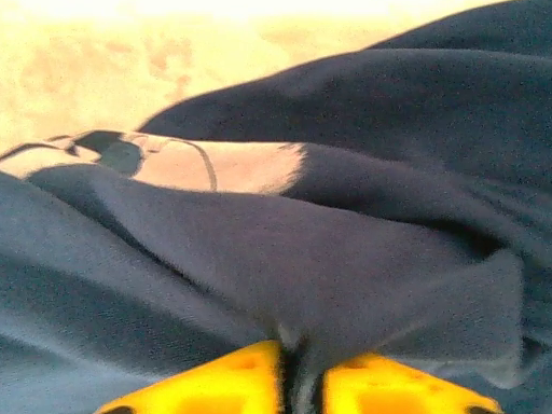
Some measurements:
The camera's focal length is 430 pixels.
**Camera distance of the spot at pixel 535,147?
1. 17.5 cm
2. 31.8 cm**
1. 17.5 cm

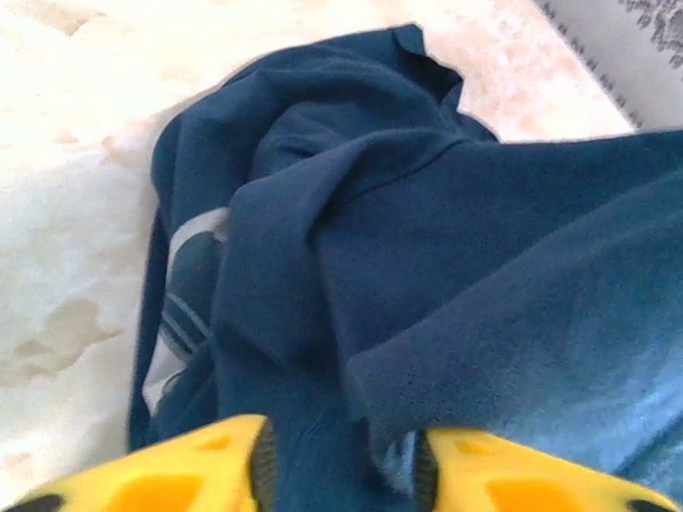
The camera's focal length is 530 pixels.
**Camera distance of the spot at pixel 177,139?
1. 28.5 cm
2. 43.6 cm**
1. 28.5 cm

